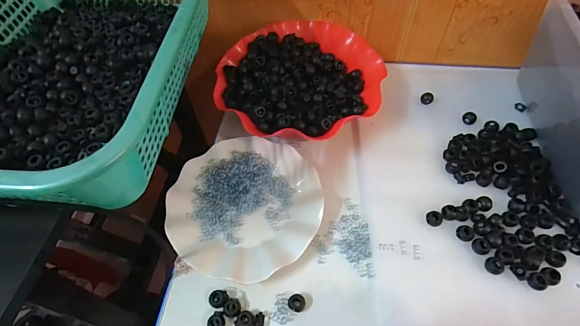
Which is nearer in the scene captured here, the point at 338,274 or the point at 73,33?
the point at 338,274

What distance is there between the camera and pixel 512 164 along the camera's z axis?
1.371ft

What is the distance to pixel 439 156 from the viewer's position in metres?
0.437

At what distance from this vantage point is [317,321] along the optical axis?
0.343 metres

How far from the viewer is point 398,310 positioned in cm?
34.4

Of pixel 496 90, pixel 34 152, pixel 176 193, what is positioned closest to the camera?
pixel 34 152

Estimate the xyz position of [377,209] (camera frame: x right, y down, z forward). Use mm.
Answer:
(106, 56, 406)

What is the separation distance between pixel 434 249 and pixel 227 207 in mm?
243

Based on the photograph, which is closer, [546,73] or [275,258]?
[275,258]

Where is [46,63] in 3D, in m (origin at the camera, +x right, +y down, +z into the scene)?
(-0.282, -0.115, 0.387)

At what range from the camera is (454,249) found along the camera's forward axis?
368mm

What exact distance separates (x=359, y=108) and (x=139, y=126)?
281 millimetres

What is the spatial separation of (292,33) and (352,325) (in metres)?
0.410

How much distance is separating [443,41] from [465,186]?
252mm

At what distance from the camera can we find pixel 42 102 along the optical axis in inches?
14.08

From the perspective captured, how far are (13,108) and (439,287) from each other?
19.02 inches

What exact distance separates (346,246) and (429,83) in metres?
0.295

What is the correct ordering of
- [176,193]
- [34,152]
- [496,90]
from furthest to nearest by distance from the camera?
[496,90] > [176,193] > [34,152]

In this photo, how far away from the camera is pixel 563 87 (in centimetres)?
39.2

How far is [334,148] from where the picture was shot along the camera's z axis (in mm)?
468

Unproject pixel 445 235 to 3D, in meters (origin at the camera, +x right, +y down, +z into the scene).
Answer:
(0.176, 0.082, 0.378)

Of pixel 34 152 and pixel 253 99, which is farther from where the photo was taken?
pixel 253 99

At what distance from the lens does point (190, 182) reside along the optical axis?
0.422m
